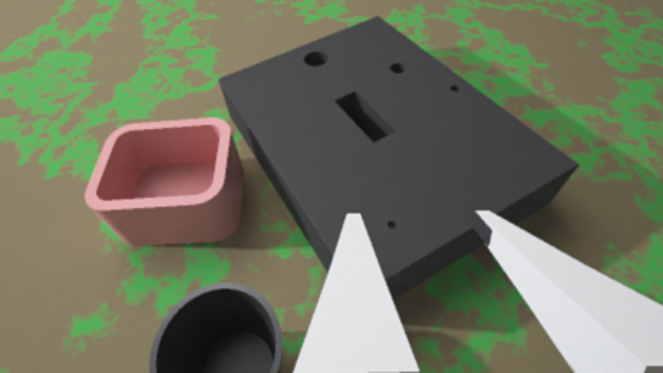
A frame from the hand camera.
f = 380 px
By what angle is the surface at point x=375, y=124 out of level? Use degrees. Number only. 89
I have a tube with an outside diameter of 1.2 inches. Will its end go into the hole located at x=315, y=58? No
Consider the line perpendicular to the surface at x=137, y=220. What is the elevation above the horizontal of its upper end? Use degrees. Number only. 0
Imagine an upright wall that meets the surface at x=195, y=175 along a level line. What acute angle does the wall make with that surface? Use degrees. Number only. 90
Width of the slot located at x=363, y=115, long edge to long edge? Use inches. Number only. 0.6
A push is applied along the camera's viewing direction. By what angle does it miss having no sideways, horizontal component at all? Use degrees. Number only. 35
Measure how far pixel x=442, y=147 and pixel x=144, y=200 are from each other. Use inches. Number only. 6.6
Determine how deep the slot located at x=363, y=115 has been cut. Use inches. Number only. 1.1
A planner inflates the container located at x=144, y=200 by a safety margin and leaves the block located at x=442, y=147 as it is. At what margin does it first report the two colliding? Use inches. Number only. 0.4
